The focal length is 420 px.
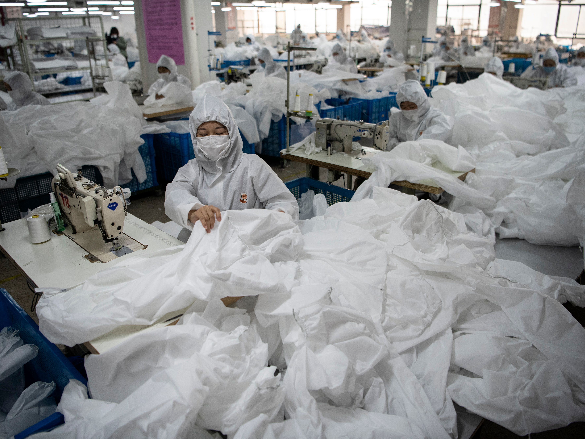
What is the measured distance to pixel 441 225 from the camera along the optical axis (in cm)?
232

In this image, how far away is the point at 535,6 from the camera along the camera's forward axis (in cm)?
1637

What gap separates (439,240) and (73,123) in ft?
10.5

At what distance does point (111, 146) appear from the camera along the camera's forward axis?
381 centimetres

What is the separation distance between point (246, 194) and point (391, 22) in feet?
37.7

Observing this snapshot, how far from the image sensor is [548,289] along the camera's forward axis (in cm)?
208

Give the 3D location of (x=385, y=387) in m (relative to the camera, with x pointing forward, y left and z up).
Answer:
(1.52, -0.33, -0.60)

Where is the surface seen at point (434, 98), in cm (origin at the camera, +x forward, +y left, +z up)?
(516, -173, 147)

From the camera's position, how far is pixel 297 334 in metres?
1.46

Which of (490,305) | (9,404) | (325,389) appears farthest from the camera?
(490,305)

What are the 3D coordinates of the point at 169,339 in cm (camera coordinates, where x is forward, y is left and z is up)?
(137, 40, -39)

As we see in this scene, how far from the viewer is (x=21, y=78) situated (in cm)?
480

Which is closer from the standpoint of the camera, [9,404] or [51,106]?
[9,404]

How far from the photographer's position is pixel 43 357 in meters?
1.67

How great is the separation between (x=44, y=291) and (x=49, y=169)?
2.33 metres

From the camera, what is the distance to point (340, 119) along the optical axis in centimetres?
495

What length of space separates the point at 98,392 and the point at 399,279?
1238 mm

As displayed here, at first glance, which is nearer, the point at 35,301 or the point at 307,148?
the point at 35,301

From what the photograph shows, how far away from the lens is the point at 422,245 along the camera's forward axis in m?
2.14

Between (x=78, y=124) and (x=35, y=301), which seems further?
(x=78, y=124)

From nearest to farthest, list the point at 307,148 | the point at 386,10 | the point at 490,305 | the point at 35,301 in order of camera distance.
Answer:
the point at 490,305 → the point at 35,301 → the point at 307,148 → the point at 386,10

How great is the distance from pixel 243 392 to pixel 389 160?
2.14 m

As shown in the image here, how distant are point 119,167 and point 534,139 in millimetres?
4152
